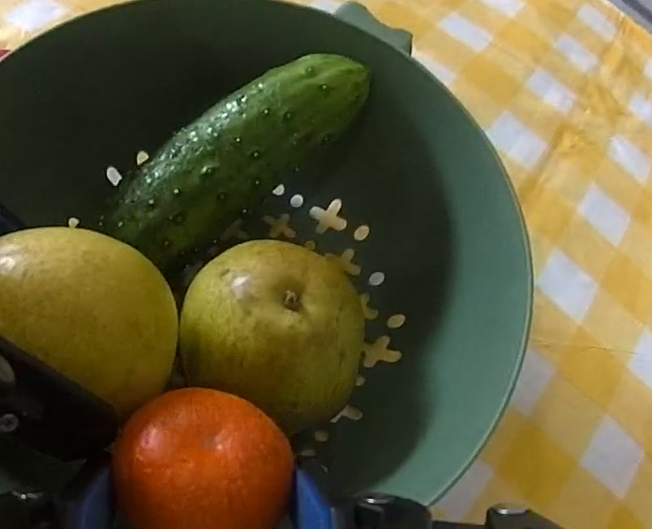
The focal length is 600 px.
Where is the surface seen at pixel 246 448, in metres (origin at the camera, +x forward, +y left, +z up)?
(0.126, 0.016, -0.039)

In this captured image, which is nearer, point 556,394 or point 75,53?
point 75,53

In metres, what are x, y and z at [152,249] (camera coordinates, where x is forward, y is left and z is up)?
(0.197, 0.058, 0.006)

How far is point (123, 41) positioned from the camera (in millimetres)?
208

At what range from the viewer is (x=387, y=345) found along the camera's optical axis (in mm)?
242

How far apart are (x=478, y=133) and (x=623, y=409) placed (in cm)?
15.1

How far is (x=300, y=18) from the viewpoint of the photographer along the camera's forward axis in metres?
0.217

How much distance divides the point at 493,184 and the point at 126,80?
14.1 centimetres

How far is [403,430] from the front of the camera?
20.0cm

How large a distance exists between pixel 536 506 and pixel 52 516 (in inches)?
8.00

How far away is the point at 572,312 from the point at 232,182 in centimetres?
17.4

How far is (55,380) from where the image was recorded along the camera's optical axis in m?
0.119

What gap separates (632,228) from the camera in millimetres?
309

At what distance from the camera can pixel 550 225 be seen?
0.971 ft

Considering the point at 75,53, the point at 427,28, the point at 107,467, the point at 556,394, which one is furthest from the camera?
the point at 427,28

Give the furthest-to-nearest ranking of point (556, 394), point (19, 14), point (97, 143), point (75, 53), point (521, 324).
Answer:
point (19, 14) → point (556, 394) → point (97, 143) → point (75, 53) → point (521, 324)

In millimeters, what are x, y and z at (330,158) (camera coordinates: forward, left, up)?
(253, -3, 44)

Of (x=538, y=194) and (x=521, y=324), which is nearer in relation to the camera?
(x=521, y=324)

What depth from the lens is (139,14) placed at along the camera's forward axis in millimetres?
205

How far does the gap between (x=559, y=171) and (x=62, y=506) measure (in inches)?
11.69

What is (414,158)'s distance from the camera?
0.227 m

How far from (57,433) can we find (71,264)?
0.140ft

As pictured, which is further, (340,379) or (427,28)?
(427,28)
